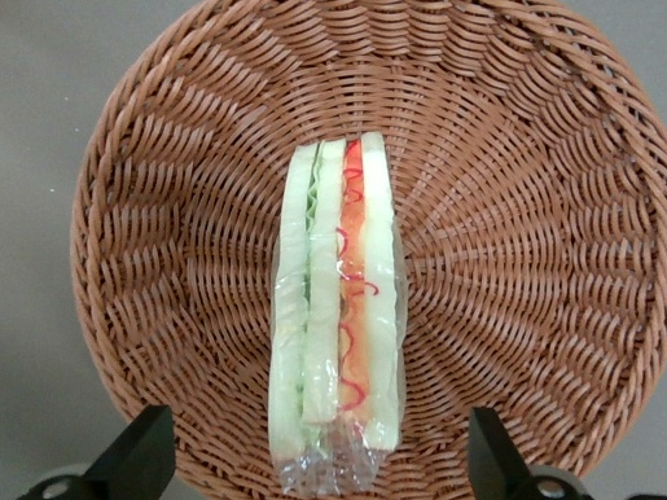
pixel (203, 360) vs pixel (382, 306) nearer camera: pixel (382, 306)
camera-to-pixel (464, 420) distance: 292 millimeters
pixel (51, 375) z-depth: 322 millimeters
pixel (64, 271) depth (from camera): 308 millimeters
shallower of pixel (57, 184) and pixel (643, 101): pixel (643, 101)
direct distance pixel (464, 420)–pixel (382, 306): 137 millimeters
